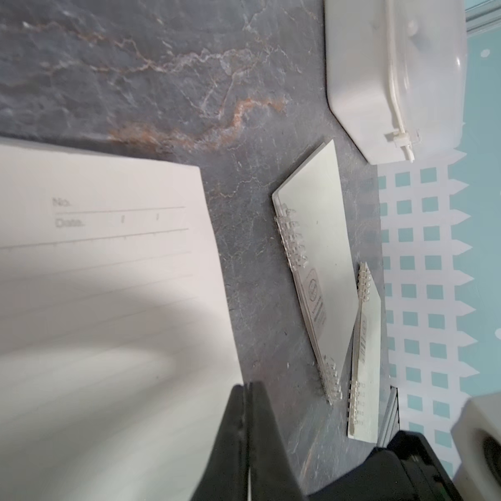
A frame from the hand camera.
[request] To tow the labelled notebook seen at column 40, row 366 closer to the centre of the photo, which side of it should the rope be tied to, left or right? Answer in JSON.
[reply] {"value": "right"}
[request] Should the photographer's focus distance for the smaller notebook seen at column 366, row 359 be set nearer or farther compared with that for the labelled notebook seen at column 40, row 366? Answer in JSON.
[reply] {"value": "farther"}
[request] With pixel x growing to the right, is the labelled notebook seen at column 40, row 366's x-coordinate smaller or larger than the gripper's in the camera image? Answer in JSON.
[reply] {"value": "smaller"}
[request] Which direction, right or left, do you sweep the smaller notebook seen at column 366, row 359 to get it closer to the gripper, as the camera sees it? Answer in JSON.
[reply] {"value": "left"}
